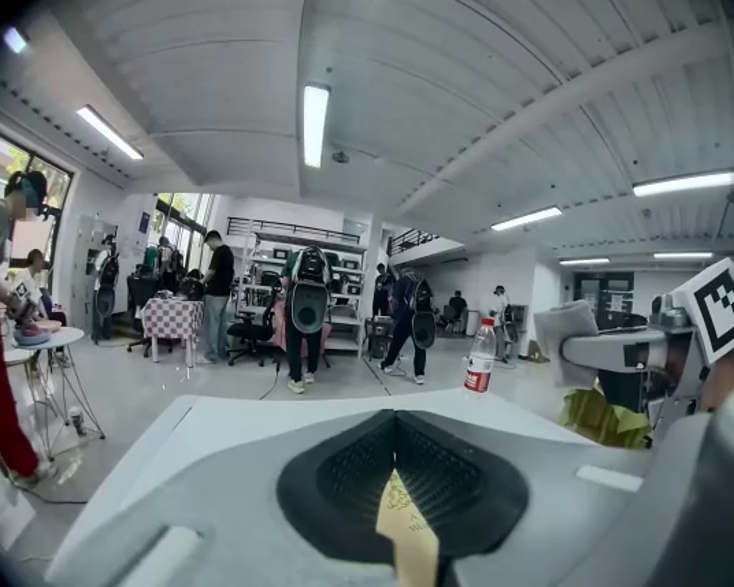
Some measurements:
Input: How much farther from the camera is point x=538, y=382 than point x=225, y=442? Round it.
Output: I'd say 2.3 m.
Input: Determine whether point x=441, y=283 or point x=527, y=257 is closer to the camera.
Output: Pretty sure it's point x=527, y=257.
Input: Please give distance of point x=225, y=442 from point x=441, y=283. Round it.
Output: About 6.4 m, straight-line.
Input: Point x=295, y=242 vs point x=338, y=370: is the first one farther from the camera?
Output: yes
Input: What depth does the camera see point x=547, y=164 at? Round it.
Output: Around 1.8 m.
